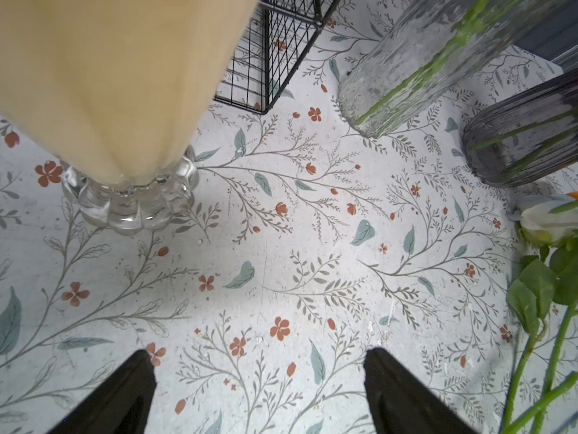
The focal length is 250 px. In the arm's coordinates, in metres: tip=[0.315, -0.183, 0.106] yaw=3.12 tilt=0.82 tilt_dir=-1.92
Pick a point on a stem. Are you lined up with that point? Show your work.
Stem: at (537, 410)
Going straight down, the gripper lands at: (214, 333)
Gap right in the picture ≈ 0.310 m
Gap up in the picture ≈ -0.073 m
Picture right, in the arm's axes = (cos(yaw), sin(yaw)) = (cos(3.12), sin(3.12)) = (-1.000, 0.022)
Picture up, in the arm's axes = (-sin(yaw), cos(yaw)) = (-0.022, -1.000)
Move = gap right * picture right + gap up * picture up = 0.310 * (-1.000, 0.022) + (-0.073) * (-0.022, -1.000) = (-0.308, 0.080) m
New position = tip + move = (0.315, -0.183) + (-0.308, 0.080) = (0.007, -0.103) m
Distance to move = sqrt((-0.308)^2 + 0.080^2) = 0.318 m
Lined up (within 0.02 m)? 0.318 >= 0.02, so no
